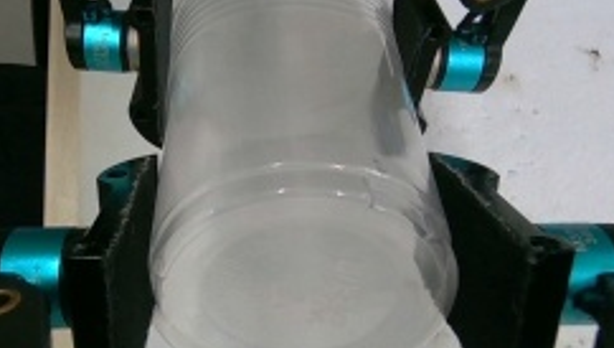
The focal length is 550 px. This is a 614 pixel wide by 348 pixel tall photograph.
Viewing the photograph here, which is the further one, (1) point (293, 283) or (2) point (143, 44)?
(2) point (143, 44)

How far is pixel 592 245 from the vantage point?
8.7cm

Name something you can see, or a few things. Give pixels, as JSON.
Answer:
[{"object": "clear plastic cup", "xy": [293, 184]}]

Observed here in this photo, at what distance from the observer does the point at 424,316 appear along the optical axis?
92mm

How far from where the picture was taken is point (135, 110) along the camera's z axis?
13.0 centimetres

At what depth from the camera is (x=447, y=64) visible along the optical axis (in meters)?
0.133

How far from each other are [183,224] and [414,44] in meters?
0.077

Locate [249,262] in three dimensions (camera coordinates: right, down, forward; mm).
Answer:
(-9, 13, 83)

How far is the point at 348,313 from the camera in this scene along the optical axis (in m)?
0.090

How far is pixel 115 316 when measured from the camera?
0.251 feet

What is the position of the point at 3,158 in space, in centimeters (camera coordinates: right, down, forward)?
(-21.8, -1.1, 37.0)

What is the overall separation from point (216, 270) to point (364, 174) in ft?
0.086

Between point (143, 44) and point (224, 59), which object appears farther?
point (143, 44)

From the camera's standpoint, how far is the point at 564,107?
288 millimetres

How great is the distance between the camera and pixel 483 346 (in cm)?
9.2

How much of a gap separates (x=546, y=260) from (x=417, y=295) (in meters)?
0.020

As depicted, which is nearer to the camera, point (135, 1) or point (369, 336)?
point (369, 336)

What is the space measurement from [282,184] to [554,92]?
0.821ft
